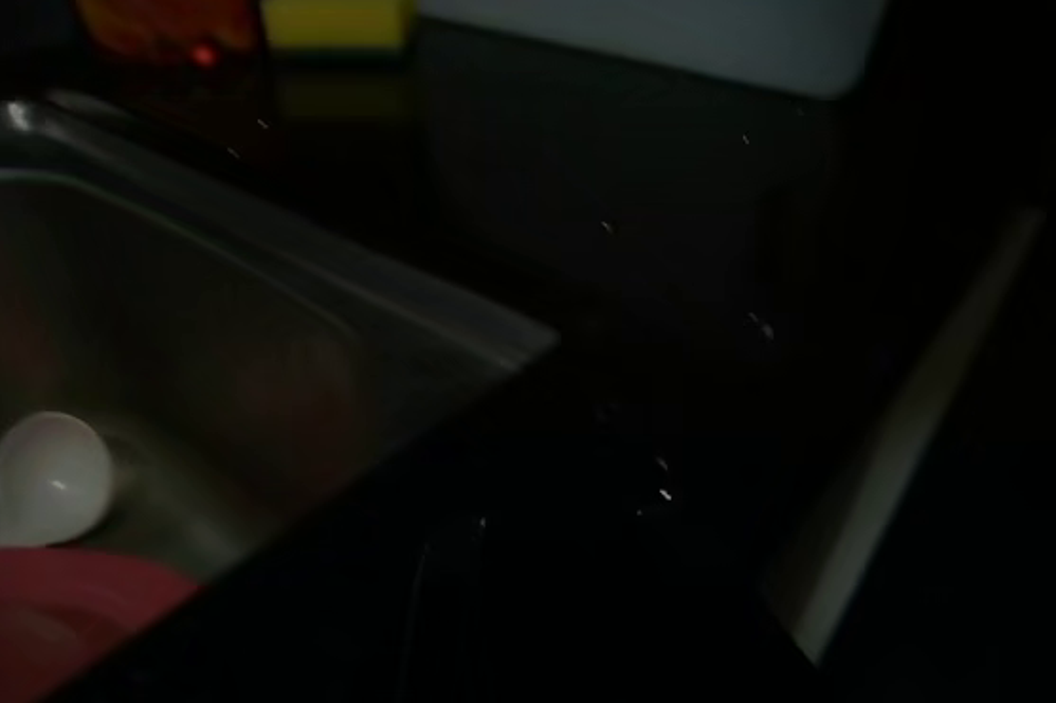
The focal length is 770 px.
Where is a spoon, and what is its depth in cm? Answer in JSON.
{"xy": [52, 476], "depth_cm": 43.4}
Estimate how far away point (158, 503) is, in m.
0.428
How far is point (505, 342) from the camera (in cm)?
21.5
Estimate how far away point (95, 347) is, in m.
0.404
